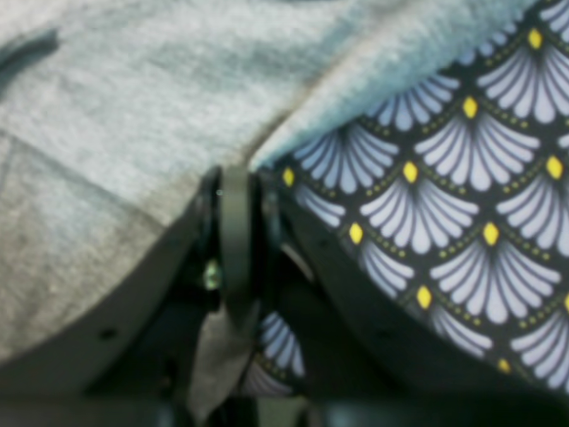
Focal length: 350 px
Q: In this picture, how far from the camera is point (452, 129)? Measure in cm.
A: ~11.3 centimeters.
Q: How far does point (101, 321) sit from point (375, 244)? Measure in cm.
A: ~8.3 centimeters.
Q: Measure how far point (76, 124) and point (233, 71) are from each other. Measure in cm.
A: ~6.3 centimeters.
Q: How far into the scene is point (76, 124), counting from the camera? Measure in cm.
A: ~12.3 centimeters.
